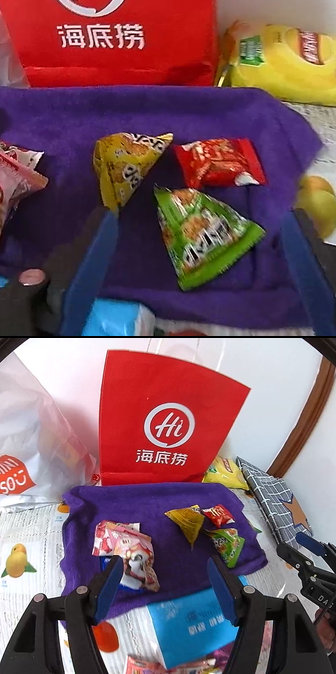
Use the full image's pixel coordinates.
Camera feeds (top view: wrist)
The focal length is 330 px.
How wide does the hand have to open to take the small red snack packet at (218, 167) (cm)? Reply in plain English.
In reality, the small red snack packet at (218, 167) is 4.1 centimetres wide.
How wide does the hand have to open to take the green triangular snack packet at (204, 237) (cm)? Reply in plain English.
In reality, the green triangular snack packet at (204, 237) is 6.0 centimetres wide.
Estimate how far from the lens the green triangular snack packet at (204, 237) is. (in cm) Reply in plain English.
Seen from the camera, the green triangular snack packet at (204, 237) lies at a depth of 21.7 centimetres.
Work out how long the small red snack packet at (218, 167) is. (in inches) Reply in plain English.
The longest side of the small red snack packet at (218, 167) is approximately 2.7 inches.
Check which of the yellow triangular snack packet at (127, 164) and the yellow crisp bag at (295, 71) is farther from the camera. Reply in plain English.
Comparing the yellow triangular snack packet at (127, 164) with the yellow crisp bag at (295, 71), the object at greater depth is the yellow crisp bag.
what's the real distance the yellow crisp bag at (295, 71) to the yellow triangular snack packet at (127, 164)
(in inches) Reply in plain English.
The distance separating the yellow crisp bag at (295, 71) and the yellow triangular snack packet at (127, 164) is roughly 8.0 inches.
